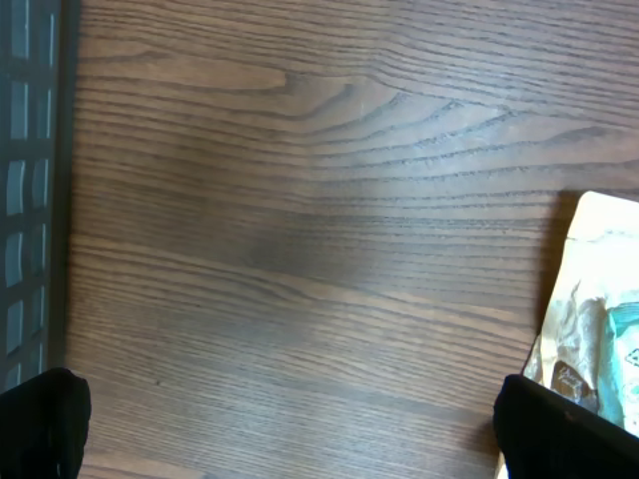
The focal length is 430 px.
The camera is separated from the brown pouch at pixel [587, 273] by 249 mm.
Straight-line distance, the brown pouch at pixel [587, 273] to the surface at [340, 173]: 149 mm.
The distance between the lens and the surface at [214, 198] is 273 mm.
In this image, the depth of the surface at [120, 49] is roughly 255 mm.
